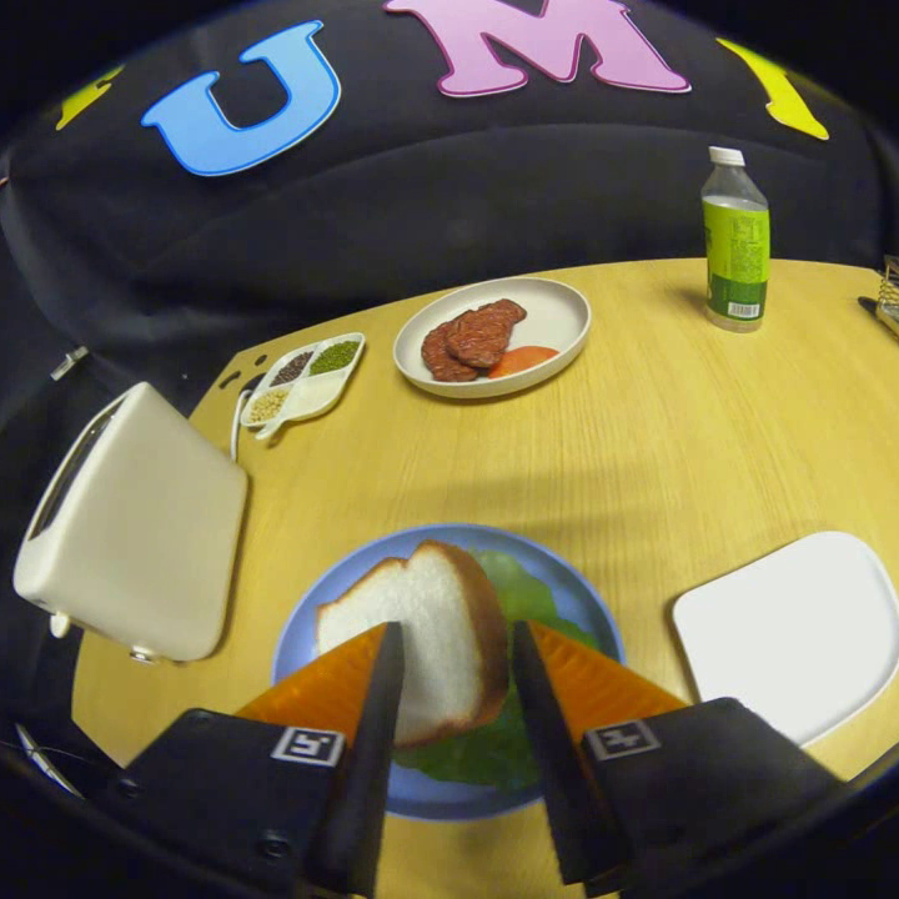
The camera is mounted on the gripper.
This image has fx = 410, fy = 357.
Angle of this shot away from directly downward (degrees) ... 46
